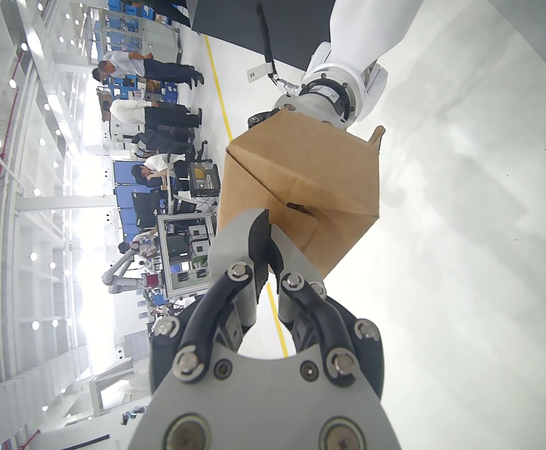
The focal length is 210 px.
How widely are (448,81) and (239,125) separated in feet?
7.75

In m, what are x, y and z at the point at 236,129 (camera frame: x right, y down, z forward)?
(-0.350, -1.189, 2.451)

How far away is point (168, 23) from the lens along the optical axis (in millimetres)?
5137

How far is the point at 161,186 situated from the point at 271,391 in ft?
11.17

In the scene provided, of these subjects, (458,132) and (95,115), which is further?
(95,115)

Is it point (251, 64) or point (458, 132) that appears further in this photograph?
point (251, 64)

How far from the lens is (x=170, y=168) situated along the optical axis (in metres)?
3.06

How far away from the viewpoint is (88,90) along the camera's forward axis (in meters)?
5.94

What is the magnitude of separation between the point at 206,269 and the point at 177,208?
1.09 m

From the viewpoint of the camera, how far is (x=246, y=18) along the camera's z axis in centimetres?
77.7

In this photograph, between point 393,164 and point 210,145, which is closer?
point 393,164

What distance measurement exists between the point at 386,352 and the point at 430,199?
0.36m

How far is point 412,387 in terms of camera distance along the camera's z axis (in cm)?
41.2

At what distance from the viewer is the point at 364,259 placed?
0.49 m

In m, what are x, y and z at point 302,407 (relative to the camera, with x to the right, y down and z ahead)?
(0.011, 0.056, 0.060)

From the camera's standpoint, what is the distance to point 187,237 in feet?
11.36

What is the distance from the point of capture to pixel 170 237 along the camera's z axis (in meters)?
3.59
